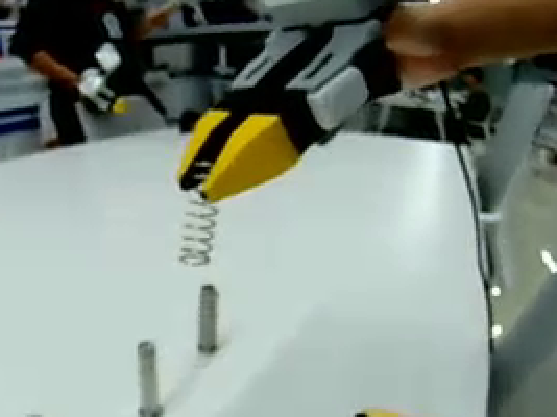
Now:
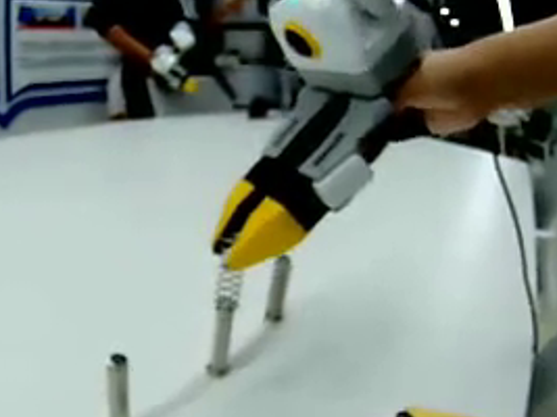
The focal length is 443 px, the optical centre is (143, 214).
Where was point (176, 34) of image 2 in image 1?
[101, 55]
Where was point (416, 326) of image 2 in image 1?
[362, 335]
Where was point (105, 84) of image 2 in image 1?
[35, 112]
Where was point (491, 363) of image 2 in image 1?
[447, 365]
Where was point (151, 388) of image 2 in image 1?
out of view
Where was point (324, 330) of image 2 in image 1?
[264, 353]
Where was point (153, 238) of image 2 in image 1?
[83, 272]
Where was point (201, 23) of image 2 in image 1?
[126, 42]
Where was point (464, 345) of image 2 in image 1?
[416, 348]
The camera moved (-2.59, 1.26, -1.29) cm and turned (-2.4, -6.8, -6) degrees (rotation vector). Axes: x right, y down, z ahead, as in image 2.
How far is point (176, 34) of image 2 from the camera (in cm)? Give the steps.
In image 1: (101, 55)
Lens distortion: too large to triangulate
Depth ≈ 151.2 cm
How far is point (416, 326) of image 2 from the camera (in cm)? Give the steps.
In image 1: (362, 335)
Lens distortion: too large to triangulate
Depth ≈ 33.0 cm
